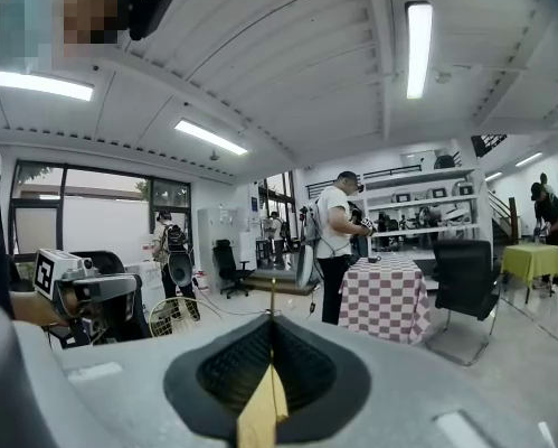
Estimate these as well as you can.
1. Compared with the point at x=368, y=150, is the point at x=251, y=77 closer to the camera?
Yep.
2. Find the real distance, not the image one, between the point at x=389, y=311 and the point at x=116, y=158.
15.2 feet.
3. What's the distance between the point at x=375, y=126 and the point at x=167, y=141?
12.6 feet.
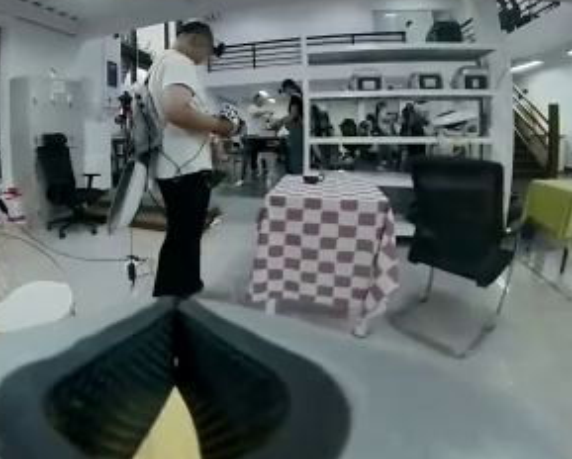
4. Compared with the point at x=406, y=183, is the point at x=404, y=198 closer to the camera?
Nope.
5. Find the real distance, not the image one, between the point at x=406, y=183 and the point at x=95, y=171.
12.4 feet.
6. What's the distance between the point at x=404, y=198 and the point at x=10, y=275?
13.6 feet.
